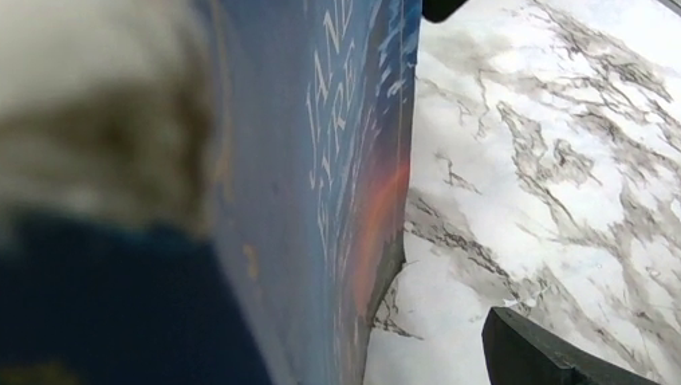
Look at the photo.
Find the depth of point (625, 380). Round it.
Looking through the camera, point (625, 380) is about 4 in away.
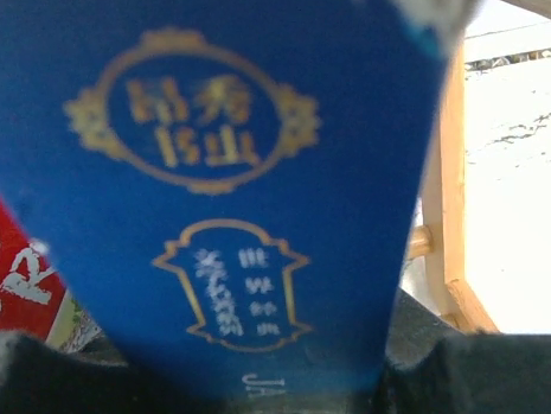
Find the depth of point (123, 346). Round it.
Looking through the camera, point (123, 346) is about 3 in away.
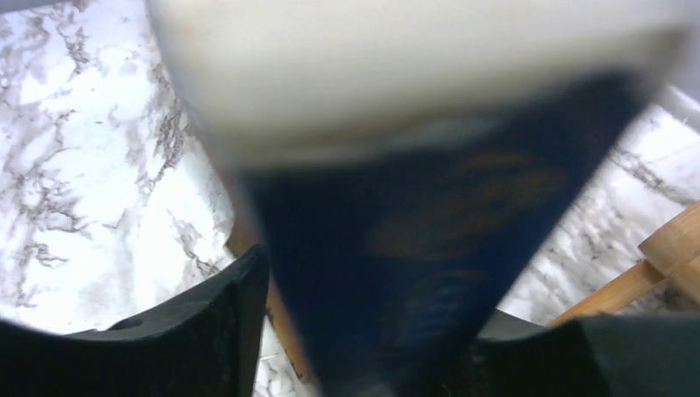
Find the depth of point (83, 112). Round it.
Looking through the camera, point (83, 112) is about 14 in away.
